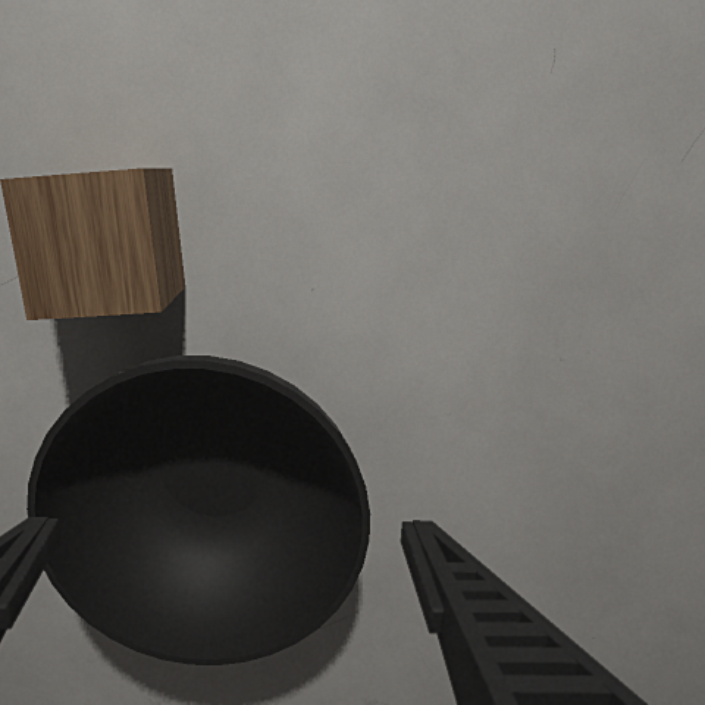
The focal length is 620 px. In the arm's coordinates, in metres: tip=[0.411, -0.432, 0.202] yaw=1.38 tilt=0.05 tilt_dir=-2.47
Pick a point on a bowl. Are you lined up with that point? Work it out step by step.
Bowl: at (201, 510)
Spot straight below the gripper: (259, 378)
Error right in the image ≈ -0.028 m
Error up in the image ≈ -0.073 m
Image right, in the arm's axes = (cos(yaw), sin(yaw)) = (cos(1.38), sin(1.38)) = (0.190, 0.982)
Image up, in the arm's axes = (-sin(yaw), cos(yaw)) = (-0.982, 0.190)
Move = error right × image right + error up × image up = -0.028 × (0.190, 0.982) + (-0.073) × (-0.982, 0.190) = (0.066, -0.041) m
Target = tip + move = (0.411, -0.432) + (0.066, -0.041) = (0.477, -0.473) m
Distance to move = √(0.066² + (-0.041)²) = 0.078 m
Lined up (within 0.02 m)? 0.078 ≥ 0.02, so no
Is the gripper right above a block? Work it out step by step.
Block: at (96, 243)
Spot straight below the gripper: (259, 378)
Error right in the image ≈ -0.053 m
Error up in the image ≈ 0.055 m
Image right, in the arm's axes = (cos(yaw), sin(yaw)) = (cos(1.38), sin(1.38)) = (0.190, 0.982)
Image up, in the arm's axes = (-sin(yaw), cos(yaw)) = (-0.982, 0.190)
Move = error right × image right + error up × image up = -0.053 × (0.190, 0.982) + 0.055 × (-0.982, 0.190) = (-0.064, -0.042) m
Target = tip + move = (0.411, -0.432) + (-0.064, -0.042) = (0.347, -0.474) m
Distance to move = √((-0.064)² + (-0.042)²) = 0.077 m
Lined up (within 0.02 m)? 0.077 ≥ 0.02, so no
